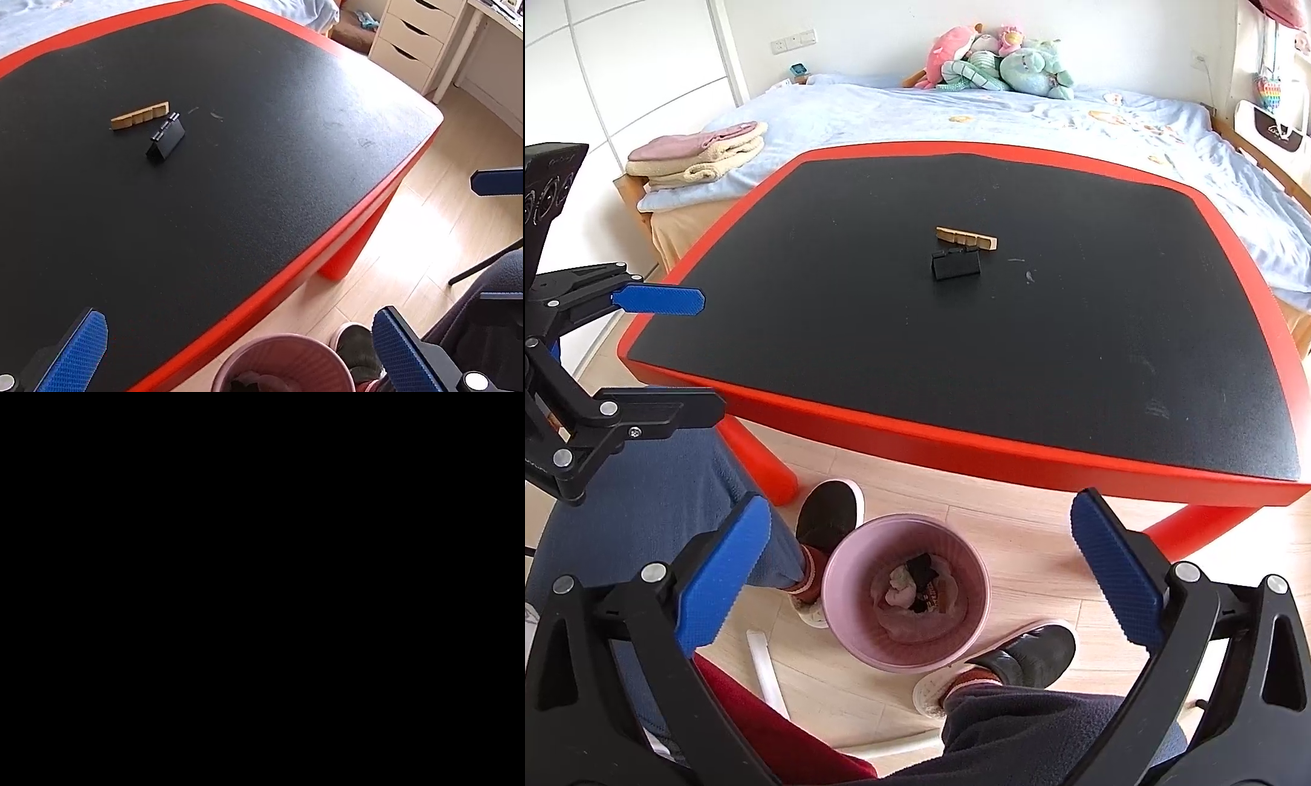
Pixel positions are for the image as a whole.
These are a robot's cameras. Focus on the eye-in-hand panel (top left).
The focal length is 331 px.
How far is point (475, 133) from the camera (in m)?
1.284
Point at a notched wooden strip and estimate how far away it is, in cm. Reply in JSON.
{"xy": [140, 117], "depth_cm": 29.4}
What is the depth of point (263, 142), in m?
0.300
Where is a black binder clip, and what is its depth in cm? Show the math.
Location: (164, 141)
Opposite edges: (149, 161), (180, 120)
Size in pixels = √((180 - 149)² + (161 - 120)²) = 51 px
Real size ≈ 4.4 cm
Depth = focal length · real size / size in pixels = 331 · 4.4 / 51 = 28.6 cm
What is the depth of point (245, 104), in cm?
33.4
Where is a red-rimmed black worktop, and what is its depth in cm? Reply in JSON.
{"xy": [108, 202], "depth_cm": 24.2}
